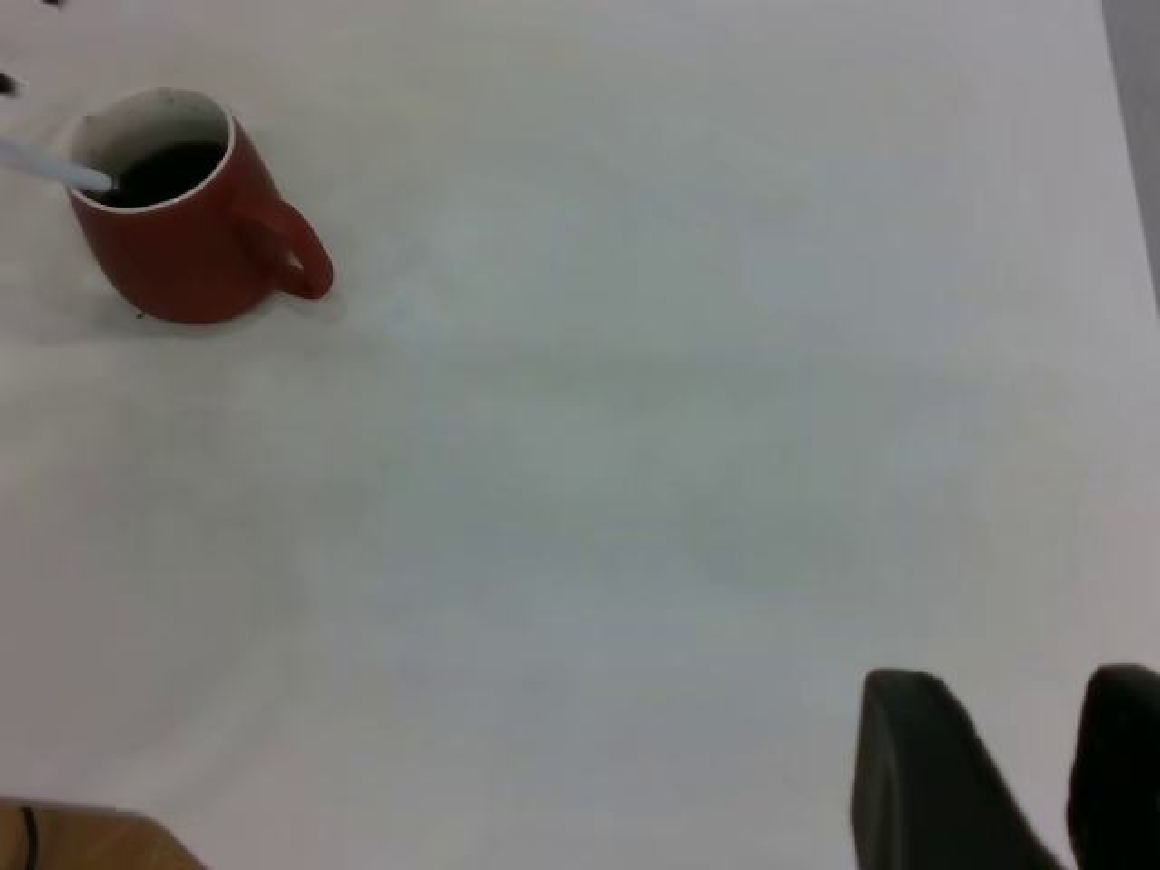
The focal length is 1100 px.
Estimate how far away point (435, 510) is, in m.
0.520
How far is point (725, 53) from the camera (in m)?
0.670
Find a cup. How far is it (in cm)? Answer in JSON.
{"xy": [194, 258], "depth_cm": 51.5}
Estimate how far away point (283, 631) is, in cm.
49.1
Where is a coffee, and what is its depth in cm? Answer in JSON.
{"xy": [174, 171], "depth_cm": 54.3}
